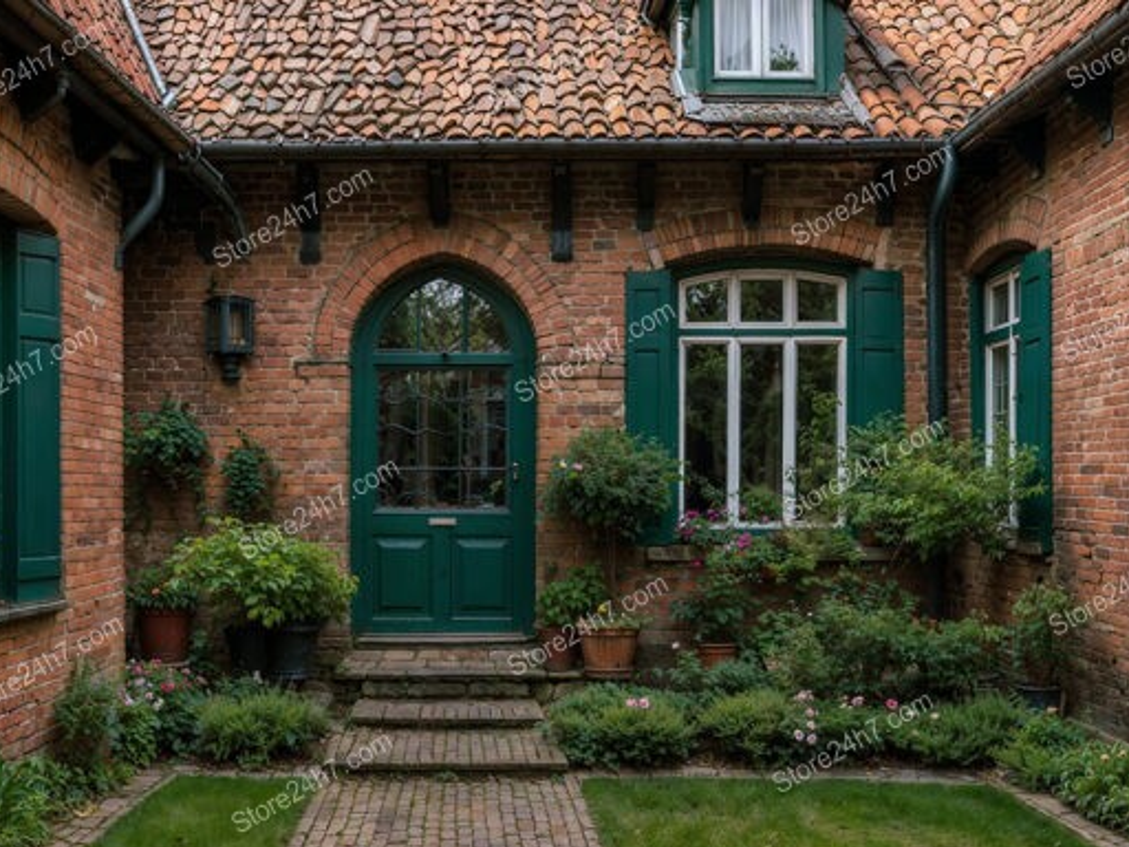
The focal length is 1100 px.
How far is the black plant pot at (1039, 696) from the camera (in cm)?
742.2
